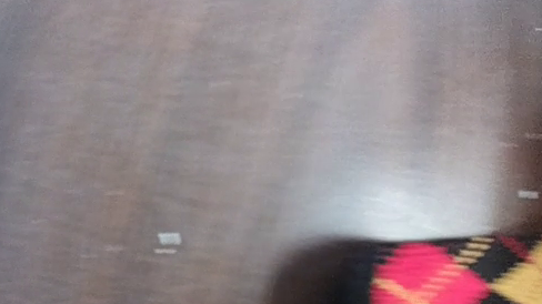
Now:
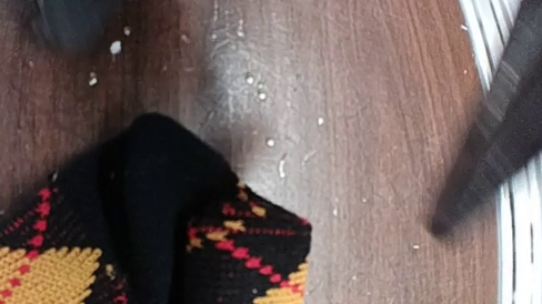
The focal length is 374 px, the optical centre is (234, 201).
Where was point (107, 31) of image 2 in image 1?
moved
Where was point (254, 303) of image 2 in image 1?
out of view
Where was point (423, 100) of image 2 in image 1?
out of view
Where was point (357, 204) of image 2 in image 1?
out of view
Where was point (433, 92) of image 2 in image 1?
out of view
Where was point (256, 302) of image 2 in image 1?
out of view
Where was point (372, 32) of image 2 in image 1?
out of view
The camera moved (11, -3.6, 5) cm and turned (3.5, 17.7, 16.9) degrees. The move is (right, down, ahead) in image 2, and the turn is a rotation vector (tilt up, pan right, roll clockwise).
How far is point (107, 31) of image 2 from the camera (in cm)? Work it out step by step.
Same point in image 1: it moved, so can't triangulate
Depth by eye: about 9.5 cm
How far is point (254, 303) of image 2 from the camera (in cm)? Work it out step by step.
Same point in image 1: out of view, so can't triangulate
Depth by eye: about 7.6 cm
